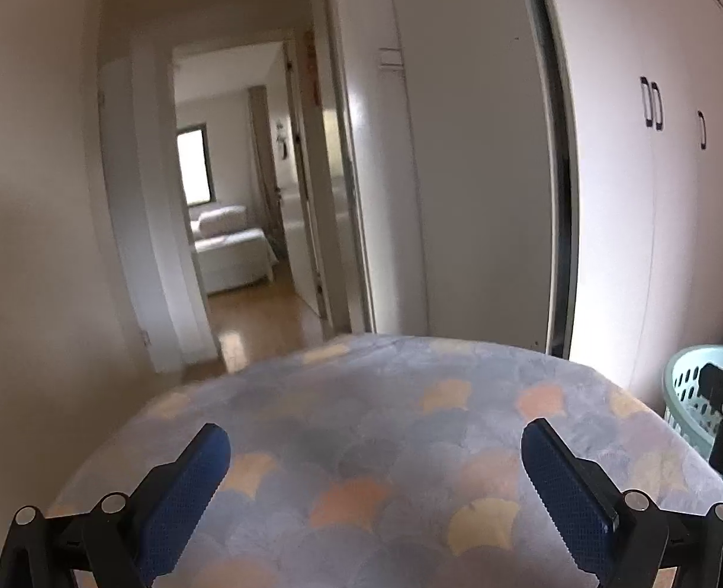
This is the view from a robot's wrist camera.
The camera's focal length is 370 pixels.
### Let me know the depth of the spot at (145,218). (Unit: m) Just the number.
1.89

### Does the spot at (243,221) or the spot at (520,80) sit farther from the camera?
spot at (243,221)

### How far does the spot at (309,136) lie from the point of view of this shot? (Unit: m) Just the number.
2.06

### What's the spatial distance between the spot at (243,221) and the spot at (145,218)? (Unit: m) Just the number.
2.57

### What's the distance to the spot at (302,120) from the camera position? (Unit: m) Just the number.
2.05

### Give me the depth of the spot at (577,352). (Unit: m) Just the number.
0.63

